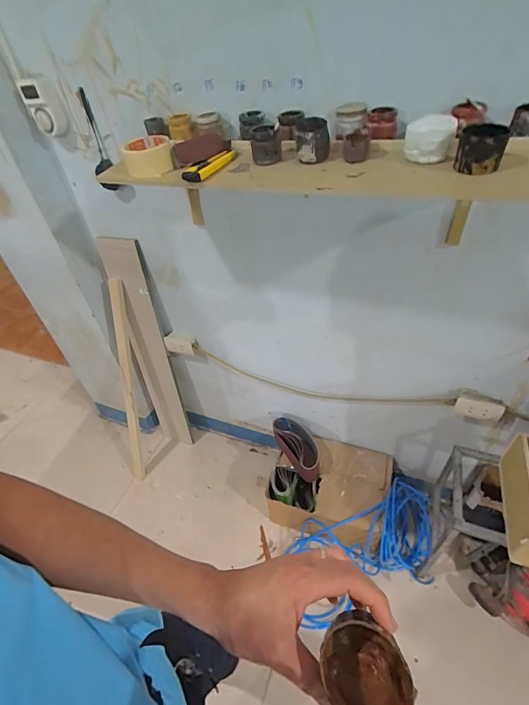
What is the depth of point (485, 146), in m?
0.509
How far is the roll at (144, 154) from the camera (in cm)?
72.3
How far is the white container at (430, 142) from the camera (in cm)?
57.9
